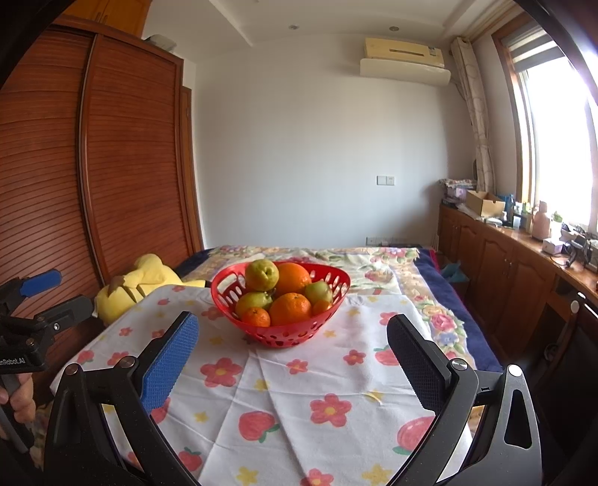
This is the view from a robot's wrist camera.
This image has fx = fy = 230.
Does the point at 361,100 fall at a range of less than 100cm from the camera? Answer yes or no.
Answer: No.
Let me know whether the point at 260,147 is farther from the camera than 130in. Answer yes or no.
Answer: No.
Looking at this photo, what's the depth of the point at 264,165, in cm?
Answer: 212.2cm.
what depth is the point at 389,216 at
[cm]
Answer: 207.3cm.
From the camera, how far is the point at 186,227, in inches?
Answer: 53.8in.
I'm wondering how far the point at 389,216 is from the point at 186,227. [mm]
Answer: 1766mm.
